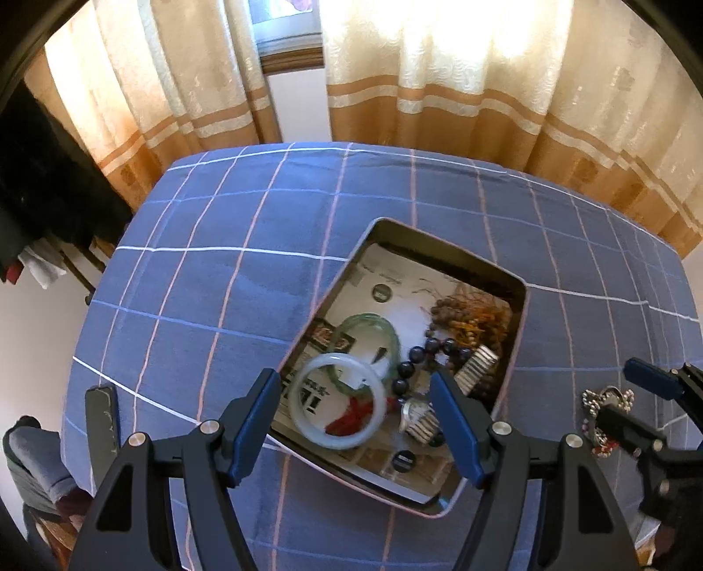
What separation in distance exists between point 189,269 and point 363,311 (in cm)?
20.3

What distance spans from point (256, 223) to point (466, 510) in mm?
357

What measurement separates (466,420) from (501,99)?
790mm

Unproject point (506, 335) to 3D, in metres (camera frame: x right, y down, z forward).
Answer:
(0.128, 0.028, 0.200)

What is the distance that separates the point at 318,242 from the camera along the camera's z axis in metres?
0.272

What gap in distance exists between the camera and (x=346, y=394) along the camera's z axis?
0.654ft

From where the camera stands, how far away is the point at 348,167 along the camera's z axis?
0.320 meters

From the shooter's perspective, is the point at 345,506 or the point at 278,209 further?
the point at 278,209

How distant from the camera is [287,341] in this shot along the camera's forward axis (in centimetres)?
22.9

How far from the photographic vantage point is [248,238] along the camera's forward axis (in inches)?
10.99

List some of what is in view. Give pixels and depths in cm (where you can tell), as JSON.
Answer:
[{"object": "open tin", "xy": [518, 307], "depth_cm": 20.4}, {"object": "metal-band watch", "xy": [418, 415]}, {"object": "white bangle", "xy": [303, 422]}, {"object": "green bangle", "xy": [349, 325]}]

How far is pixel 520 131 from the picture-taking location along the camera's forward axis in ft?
1.629

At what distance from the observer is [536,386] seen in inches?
7.90

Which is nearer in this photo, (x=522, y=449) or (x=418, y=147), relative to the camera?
(x=522, y=449)

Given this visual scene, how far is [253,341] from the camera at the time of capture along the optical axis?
0.750ft

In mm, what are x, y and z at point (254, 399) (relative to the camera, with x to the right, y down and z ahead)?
(-36, 35, 88)

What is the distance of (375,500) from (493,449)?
0.152 meters
